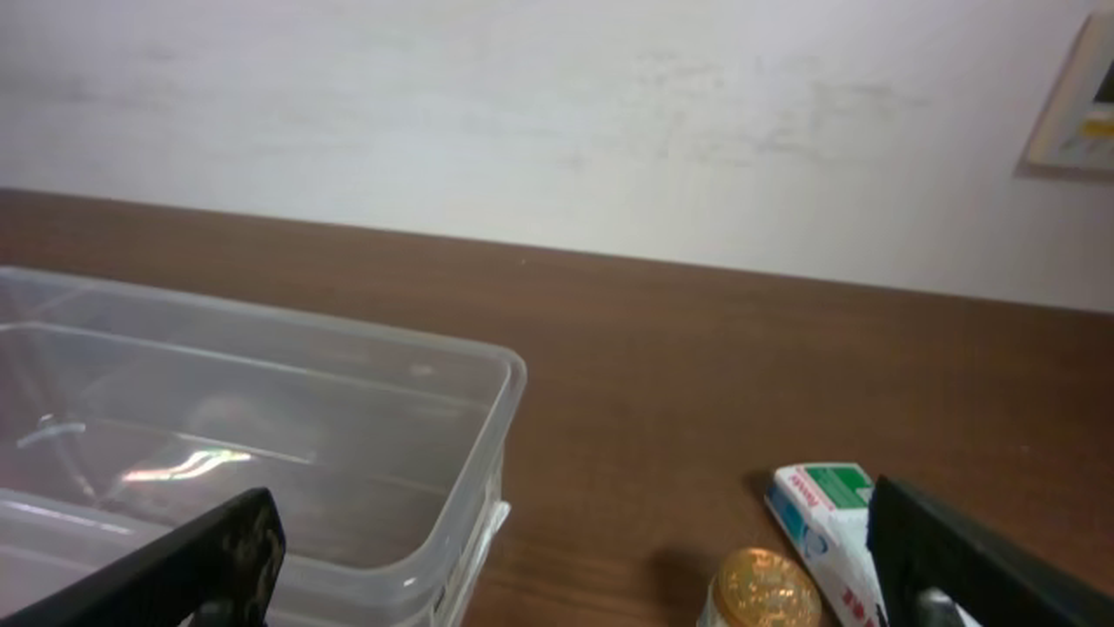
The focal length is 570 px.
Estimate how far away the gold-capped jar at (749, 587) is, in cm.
22.6
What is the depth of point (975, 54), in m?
0.501
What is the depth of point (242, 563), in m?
0.079
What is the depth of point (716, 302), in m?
0.554
